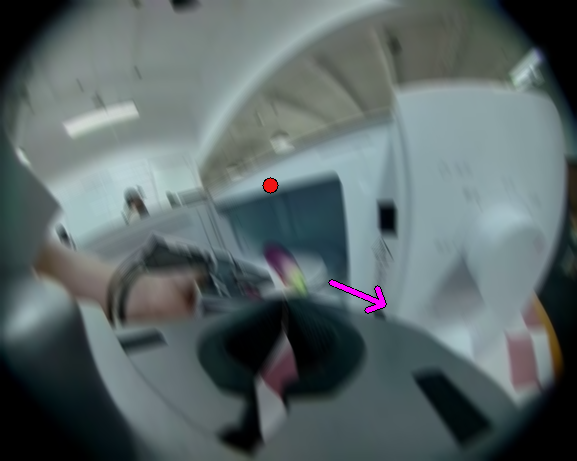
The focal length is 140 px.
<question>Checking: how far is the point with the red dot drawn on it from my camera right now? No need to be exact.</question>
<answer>roughly 148 mm</answer>
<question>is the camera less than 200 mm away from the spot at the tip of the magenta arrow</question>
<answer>yes</answer>
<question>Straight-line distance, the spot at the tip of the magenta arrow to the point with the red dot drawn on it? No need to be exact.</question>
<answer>roughly 170 mm</answer>
